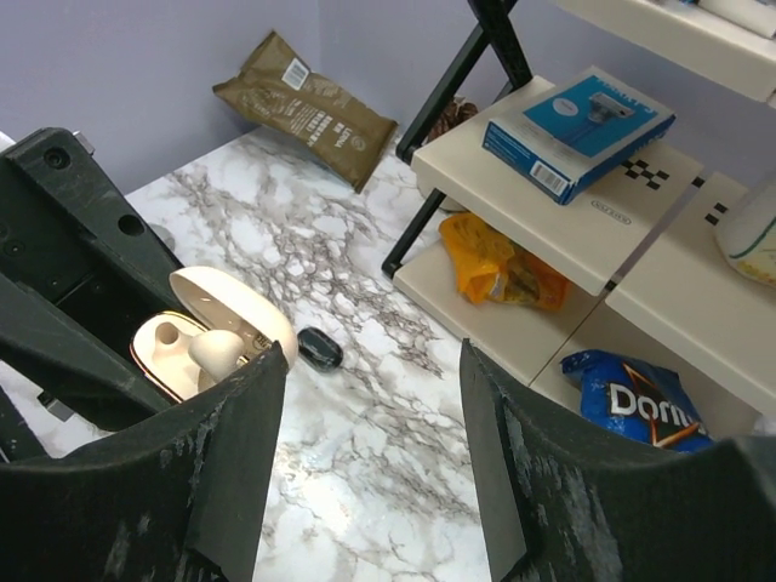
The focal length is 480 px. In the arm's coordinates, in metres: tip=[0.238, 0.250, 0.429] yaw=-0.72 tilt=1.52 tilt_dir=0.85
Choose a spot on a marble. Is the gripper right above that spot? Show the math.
Marble: pixel (372, 500)
Where the gripper would land: (347, 562)
Error right in the image ≈ 0.024 m
Error up in the image ≈ 0.061 m
Image right, in the arm's axes = (cos(yaw), sin(yaw)) = (cos(-0.72), sin(-0.72)) = (0.752, -0.659)
Image up, in the arm's axes = (-sin(yaw), cos(yaw)) = (0.659, 0.752)
Move = error right · image right + error up · image up = 0.024 · (0.752, -0.659) + 0.061 · (0.659, 0.752) = (0.058, 0.030) m
Goal = tip + move = (0.238, 0.250) + (0.058, 0.030) = (0.296, 0.280) m
Length of the move = √(0.058² + 0.030²) = 0.065 m
Lined up (within 0.02 m)? 0.065 ≥ 0.02, so no
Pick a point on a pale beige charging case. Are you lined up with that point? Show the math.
Pale beige charging case: pixel (222, 302)
Where the gripper would land: (347, 562)
Error right in the image ≈ -0.049 m
Error up in the image ≈ 0.016 m
Image right, in the arm's axes = (cos(yaw), sin(yaw)) = (cos(-0.72), sin(-0.72)) = (0.752, -0.659)
Image up, in the arm's axes = (-sin(yaw), cos(yaw)) = (0.659, 0.752)
Move = error right · image right + error up · image up = -0.049 · (0.752, -0.659) + 0.016 · (0.659, 0.752) = (-0.026, 0.044) m
Goal = tip + move = (0.238, 0.250) + (-0.026, 0.044) = (0.212, 0.294) m
Length of the move = √((-0.026)² + 0.044²) = 0.051 m
Lined up (within 0.02 m)? 0.051 ≥ 0.02, so no
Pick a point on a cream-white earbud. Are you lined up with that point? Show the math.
Cream-white earbud: pixel (216, 351)
Where the gripper would land: (347, 562)
Error right in the image ≈ -0.048 m
Error up in the image ≈ -0.002 m
Image right, in the arm's axes = (cos(yaw), sin(yaw)) = (cos(-0.72), sin(-0.72)) = (0.752, -0.659)
Image up, in the arm's axes = (-sin(yaw), cos(yaw)) = (0.659, 0.752)
Move = error right · image right + error up · image up = -0.048 · (0.752, -0.659) + (-0.002) · (0.659, 0.752) = (-0.037, 0.030) m
Goal = tip + move = (0.238, 0.250) + (-0.037, 0.030) = (0.201, 0.280) m
Length of the move = √((-0.037)² + 0.030²) = 0.048 m
Lined up (within 0.02 m)? 0.048 ≥ 0.02, so no
